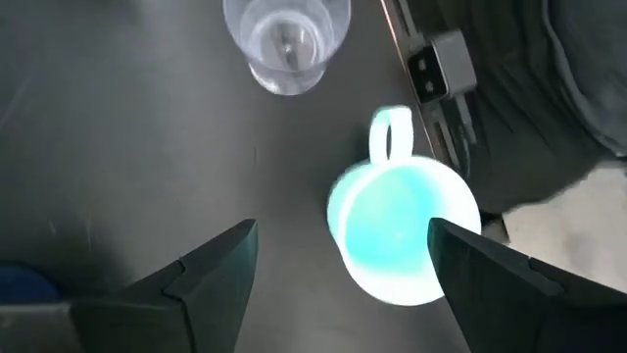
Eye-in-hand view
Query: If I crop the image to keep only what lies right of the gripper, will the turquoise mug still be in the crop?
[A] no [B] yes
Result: [B]
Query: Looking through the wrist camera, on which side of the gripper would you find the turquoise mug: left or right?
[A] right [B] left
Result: [A]
